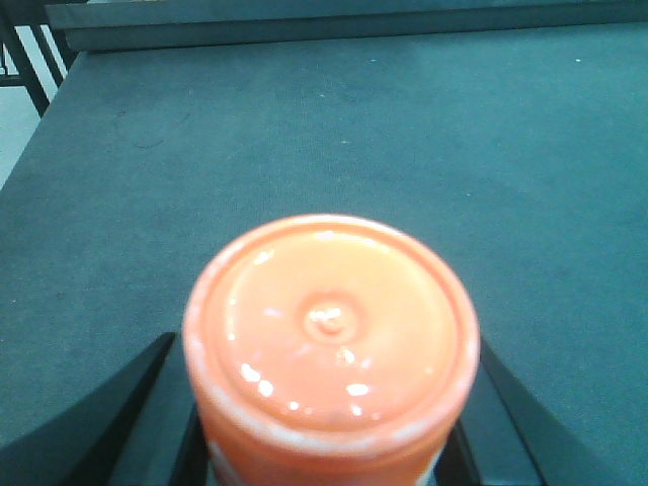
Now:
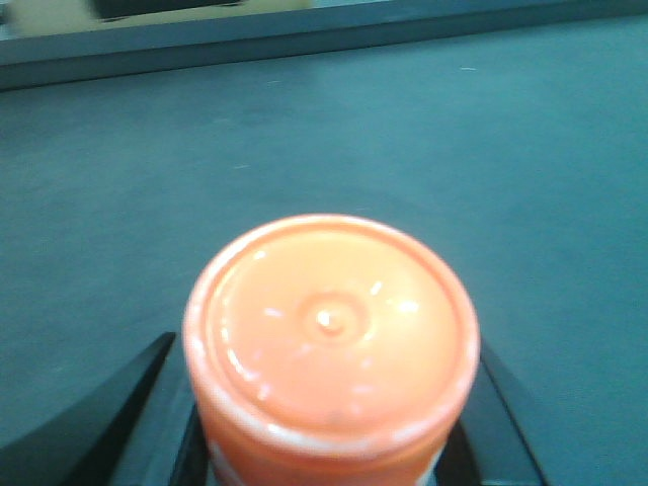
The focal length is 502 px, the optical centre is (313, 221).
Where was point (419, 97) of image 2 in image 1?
[527, 85]
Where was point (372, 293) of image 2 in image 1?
moved
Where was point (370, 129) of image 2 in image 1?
[474, 113]
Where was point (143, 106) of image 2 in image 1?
[246, 76]
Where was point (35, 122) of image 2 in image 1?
[145, 83]
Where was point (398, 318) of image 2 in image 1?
moved
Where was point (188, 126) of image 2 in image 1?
[290, 97]
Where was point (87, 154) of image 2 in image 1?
[194, 117]
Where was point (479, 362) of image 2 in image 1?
on the gripper
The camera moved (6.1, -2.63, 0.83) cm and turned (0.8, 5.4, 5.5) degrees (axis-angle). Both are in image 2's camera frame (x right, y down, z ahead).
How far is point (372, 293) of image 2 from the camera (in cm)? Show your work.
Same point in image 1: it moved, so can't triangulate
Depth ≈ 8.8 cm
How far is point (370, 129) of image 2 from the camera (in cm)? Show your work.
Same point in image 1: (474, 113)
Lens distortion: small
Corrected for the turn = (474, 113) rotated by (-0.8, -5.4, -5.5) degrees = (413, 111)
Disparity in x = 413 − 370 = 43 px
Pixels from centre = 413 − 313 = 100 px
Depth = (focal length × move right − pixels from centre × move ahead) ÷ disparity = (502 × 6.1 − 100 × 0.83) ÷ 43 = (3062.2 − 83) ÷ 43 = 2979.2 ÷ 43 = 69.3 cm
